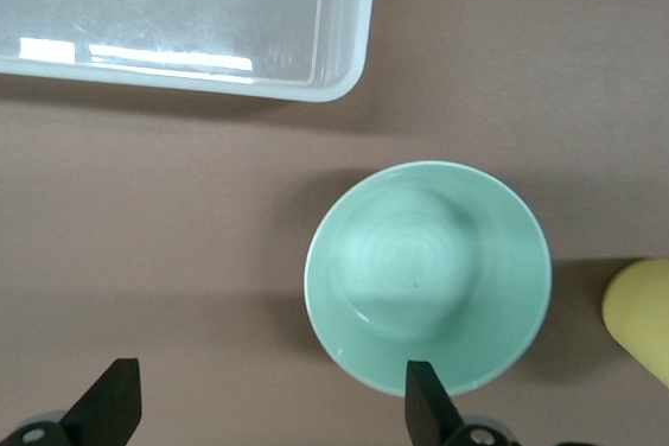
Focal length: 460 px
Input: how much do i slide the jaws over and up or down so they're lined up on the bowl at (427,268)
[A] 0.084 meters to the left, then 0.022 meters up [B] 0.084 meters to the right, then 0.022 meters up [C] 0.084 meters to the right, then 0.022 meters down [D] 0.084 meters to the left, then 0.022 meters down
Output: [B] 0.084 meters to the right, then 0.022 meters up
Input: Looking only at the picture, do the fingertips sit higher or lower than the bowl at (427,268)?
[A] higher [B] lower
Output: [B] lower
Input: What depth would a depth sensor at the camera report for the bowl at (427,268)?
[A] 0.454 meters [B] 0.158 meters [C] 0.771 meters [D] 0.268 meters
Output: [D] 0.268 meters
